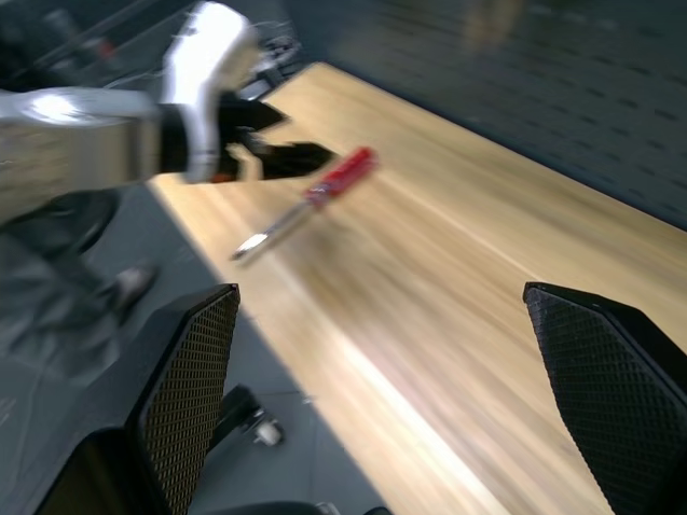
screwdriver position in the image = <339, 177>
